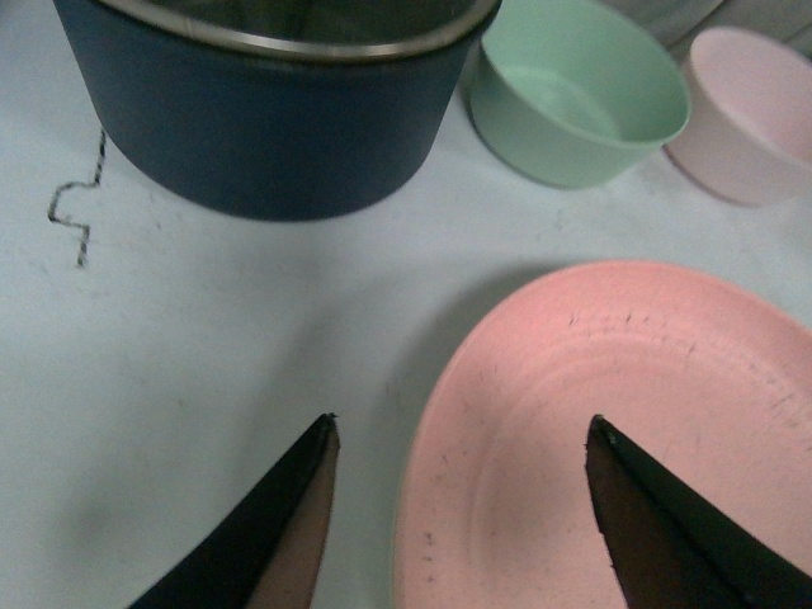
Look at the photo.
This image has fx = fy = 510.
[INFO] gripper-frame up/down to the pink bowl at pixel x=742, y=145: 0.4 inches up.
[INFO] lateral and vertical TCP move to the green bowl at pixel x=579, y=94: 3.9 inches to the right, 1.2 inches up.
[INFO] sideways offset of the pink plate at pixel x=692, y=364 from fingertips: 4.6 inches to the right.
[INFO] gripper advance to level with the green bowl at pixel x=579, y=94: 10.3 inches.
[INFO] the pink plate at pixel x=692, y=364 distance along gripper axis: 4.0 inches.
